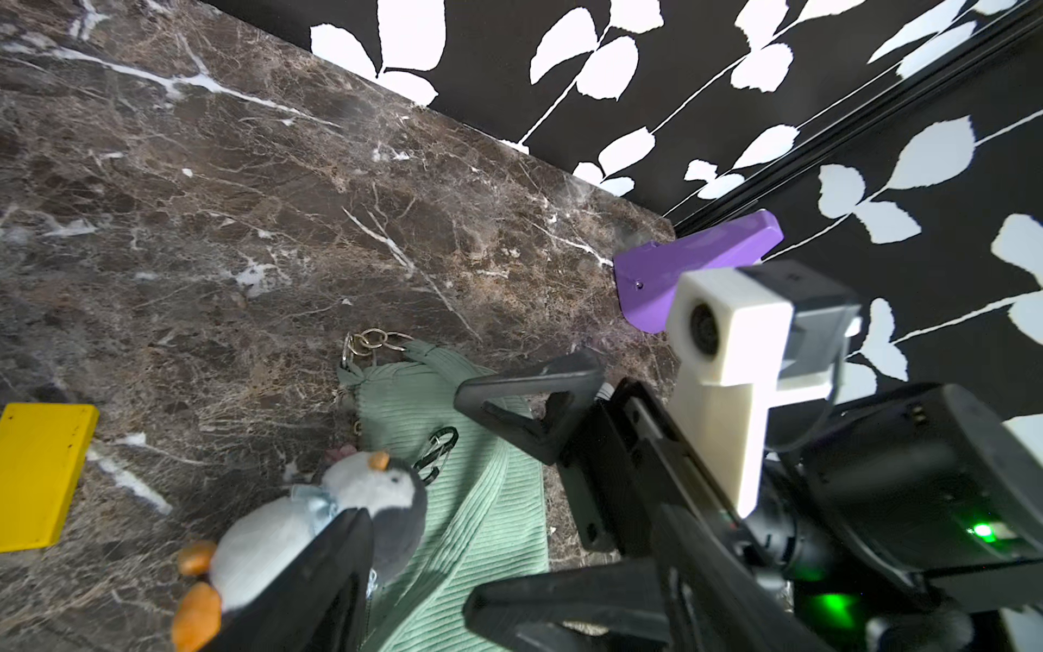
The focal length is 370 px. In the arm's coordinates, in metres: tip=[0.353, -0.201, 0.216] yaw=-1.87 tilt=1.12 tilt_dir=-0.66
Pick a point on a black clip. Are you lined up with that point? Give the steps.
Black clip: pixel (436, 456)
Going straight down, the gripper lands at: (328, 537)
Offset right in the image ≈ 0.057 m
Offset up in the image ≈ 0.049 m
Image right, in the arm's axes = (cos(yaw), sin(yaw)) = (cos(-1.87), sin(-1.87)) = (-0.295, -0.956)
Image up, in the arm's axes = (-sin(yaw), cos(yaw)) = (0.956, -0.295)
Move = offset right * image right + offset up * image up = 0.057 * (-0.295, -0.956) + 0.049 * (0.956, -0.295) = (0.030, -0.069) m
Goal = tip + move = (0.353, -0.201) + (0.030, -0.069) = (0.383, -0.270) m
Distance to move = sqrt(0.030^2 + (-0.069)^2) = 0.075 m
Lined up (within 0.02 m)? 0.075 >= 0.02, so no
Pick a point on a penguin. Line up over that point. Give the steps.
Penguin: pixel (375, 483)
Going straight down, the gripper lands at: (328, 537)
Offset right in the image ≈ 0.000 m
Offset up in the image ≈ 0.022 m
Image right, in the arm's axes = (cos(yaw), sin(yaw)) = (cos(-1.87), sin(-1.87)) = (-0.295, -0.956)
Image up, in the arm's axes = (-sin(yaw), cos(yaw)) = (0.956, -0.295)
Move = offset right * image right + offset up * image up = 0.000 * (-0.295, -0.956) + 0.022 * (0.956, -0.295) = (0.021, -0.006) m
Goal = tip + move = (0.353, -0.201) + (0.021, -0.006) = (0.374, -0.207) m
Distance to move = sqrt(0.021^2 + (-0.006)^2) = 0.022 m
Already lined up (within 0.02 m)? 0.022 >= 0.02, so no
